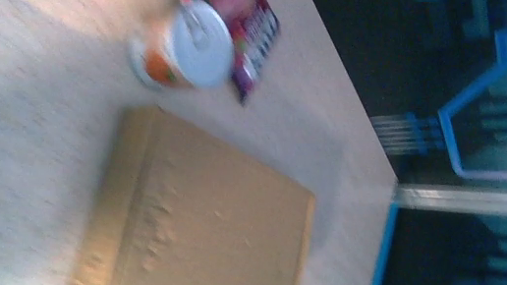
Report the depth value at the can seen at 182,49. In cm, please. 32.4
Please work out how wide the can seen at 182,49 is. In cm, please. 9.5
